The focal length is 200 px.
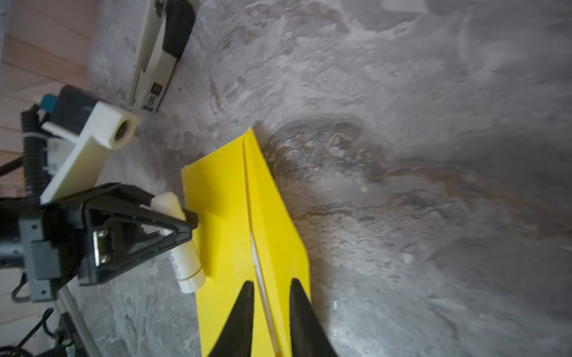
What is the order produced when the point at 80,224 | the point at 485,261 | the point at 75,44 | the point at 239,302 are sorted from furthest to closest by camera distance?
the point at 75,44, the point at 80,224, the point at 485,261, the point at 239,302

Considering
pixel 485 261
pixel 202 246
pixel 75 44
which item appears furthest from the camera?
pixel 75 44

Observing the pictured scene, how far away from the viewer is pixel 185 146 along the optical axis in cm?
24.8

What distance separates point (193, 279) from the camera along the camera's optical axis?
0.631ft

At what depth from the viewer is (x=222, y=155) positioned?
0.205 meters

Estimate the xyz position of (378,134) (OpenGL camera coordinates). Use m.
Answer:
(0.063, 0.028, -0.145)

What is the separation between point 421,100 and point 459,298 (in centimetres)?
11.0

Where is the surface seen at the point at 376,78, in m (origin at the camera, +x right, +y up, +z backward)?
(0.063, 0.066, -0.148)

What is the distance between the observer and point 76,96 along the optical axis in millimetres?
143

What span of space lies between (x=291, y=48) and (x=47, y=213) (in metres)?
0.223

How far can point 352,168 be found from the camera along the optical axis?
151 millimetres

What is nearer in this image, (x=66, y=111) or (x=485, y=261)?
(x=485, y=261)

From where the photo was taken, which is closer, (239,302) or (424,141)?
(239,302)

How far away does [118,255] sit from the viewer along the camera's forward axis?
0.539ft

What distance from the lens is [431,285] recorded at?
126 millimetres

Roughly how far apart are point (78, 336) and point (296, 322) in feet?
1.835

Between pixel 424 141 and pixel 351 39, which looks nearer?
pixel 424 141

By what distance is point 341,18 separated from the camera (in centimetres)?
16.2

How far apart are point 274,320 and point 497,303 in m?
0.136

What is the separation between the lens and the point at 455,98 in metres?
0.127

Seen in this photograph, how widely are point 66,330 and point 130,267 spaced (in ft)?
1.458

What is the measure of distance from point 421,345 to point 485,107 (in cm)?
13.3

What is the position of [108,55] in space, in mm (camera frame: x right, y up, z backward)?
(-386, 251, -404)
